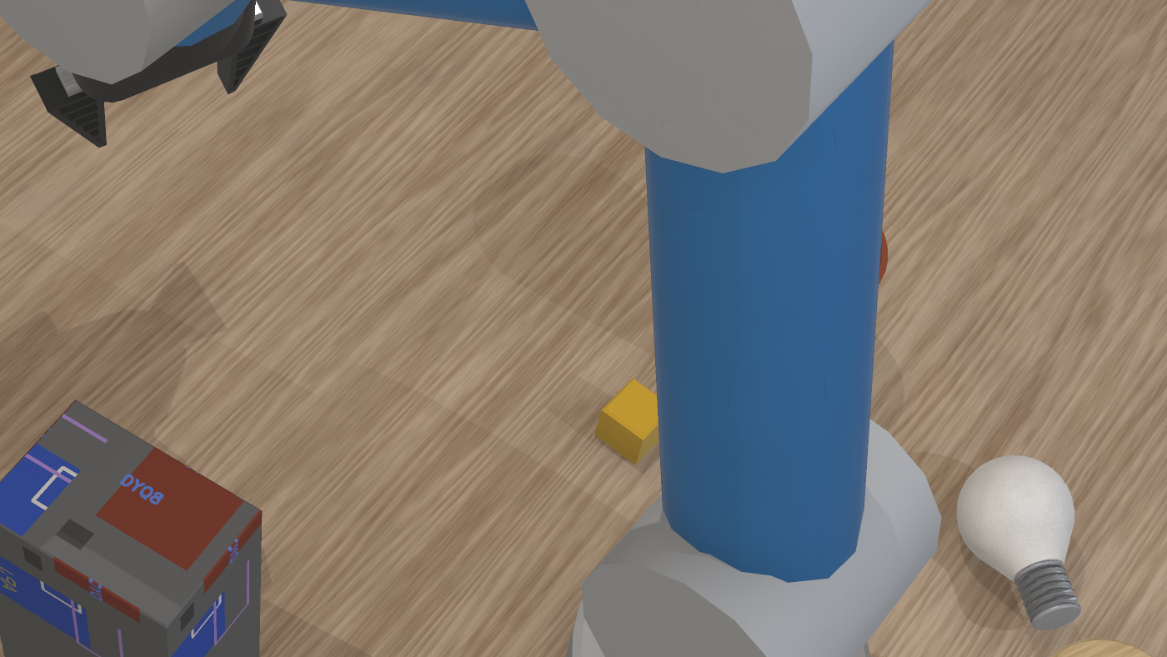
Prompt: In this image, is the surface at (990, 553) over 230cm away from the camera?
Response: no

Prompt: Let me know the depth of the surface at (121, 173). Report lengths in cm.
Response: ~111.1cm

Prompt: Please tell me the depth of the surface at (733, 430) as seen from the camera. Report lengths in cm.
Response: ~76.1cm

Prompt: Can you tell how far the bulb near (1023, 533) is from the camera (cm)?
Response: ~100.0cm

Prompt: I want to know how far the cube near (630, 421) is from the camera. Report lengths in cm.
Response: ~103.1cm

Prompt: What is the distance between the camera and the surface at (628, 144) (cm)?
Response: ~117.3cm

